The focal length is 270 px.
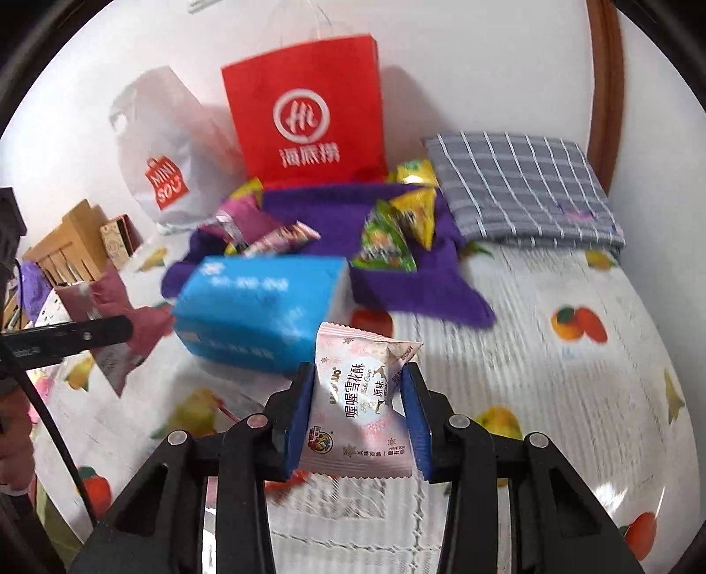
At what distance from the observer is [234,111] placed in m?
0.312

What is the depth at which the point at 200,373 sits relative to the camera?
223 mm

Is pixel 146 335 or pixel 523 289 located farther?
pixel 523 289

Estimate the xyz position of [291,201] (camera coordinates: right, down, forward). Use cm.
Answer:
(-11.0, -16.1, 41.3)

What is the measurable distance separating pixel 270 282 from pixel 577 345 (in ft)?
0.960

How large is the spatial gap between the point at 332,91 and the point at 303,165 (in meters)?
0.128

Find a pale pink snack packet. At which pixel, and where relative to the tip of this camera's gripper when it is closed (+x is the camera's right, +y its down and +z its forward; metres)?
(360, 406), offset (-0.001, 0.005, -0.029)

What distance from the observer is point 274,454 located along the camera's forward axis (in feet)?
0.225

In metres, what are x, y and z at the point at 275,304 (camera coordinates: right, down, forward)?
(-0.061, 0.003, 0.193)

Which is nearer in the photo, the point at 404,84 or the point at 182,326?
the point at 182,326

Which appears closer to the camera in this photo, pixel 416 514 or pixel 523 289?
pixel 416 514

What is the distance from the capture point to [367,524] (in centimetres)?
13.0

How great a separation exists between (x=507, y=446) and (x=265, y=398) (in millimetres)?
188

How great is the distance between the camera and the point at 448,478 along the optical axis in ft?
0.208

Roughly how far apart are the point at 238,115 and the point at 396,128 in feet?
0.922

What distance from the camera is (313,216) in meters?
0.394

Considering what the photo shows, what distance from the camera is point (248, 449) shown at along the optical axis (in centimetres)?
6.6

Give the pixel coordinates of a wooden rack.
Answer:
(66, 252)

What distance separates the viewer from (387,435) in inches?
3.77
